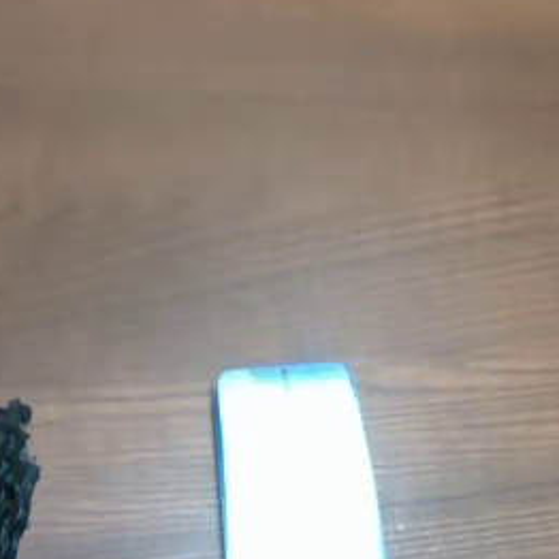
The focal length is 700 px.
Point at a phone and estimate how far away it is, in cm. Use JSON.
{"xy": [297, 476], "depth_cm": 34.8}
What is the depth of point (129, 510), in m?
0.33
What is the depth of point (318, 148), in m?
0.48
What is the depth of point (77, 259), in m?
0.39
